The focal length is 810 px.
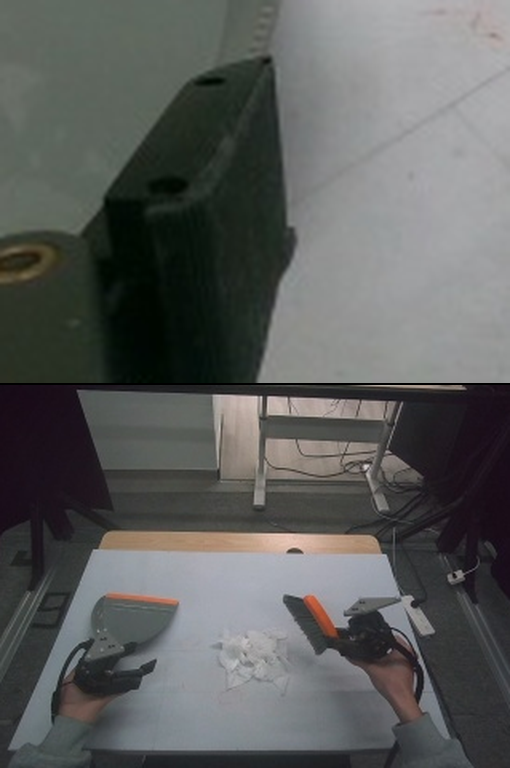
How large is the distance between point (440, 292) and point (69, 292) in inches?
3.88

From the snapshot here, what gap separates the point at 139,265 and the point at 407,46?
0.127 meters

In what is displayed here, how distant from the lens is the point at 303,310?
0.542ft

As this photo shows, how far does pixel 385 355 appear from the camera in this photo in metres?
0.156

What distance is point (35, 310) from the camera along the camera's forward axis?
0.251ft

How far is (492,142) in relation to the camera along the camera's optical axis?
17.6 centimetres

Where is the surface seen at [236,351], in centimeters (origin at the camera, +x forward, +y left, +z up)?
(9.0, 0.2, -1.7)

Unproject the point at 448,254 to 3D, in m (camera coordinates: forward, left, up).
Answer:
(0.164, -0.040, -0.013)

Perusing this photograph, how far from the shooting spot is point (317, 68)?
0.196m

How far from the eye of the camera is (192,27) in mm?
208

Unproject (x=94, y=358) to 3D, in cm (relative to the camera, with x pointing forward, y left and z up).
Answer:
(7.0, 1.2, -1.4)

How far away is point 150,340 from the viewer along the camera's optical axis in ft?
0.284

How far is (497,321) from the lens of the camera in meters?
0.155

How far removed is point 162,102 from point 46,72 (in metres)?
0.030

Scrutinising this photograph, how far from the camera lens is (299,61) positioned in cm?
19.8

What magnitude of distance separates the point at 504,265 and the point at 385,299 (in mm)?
25
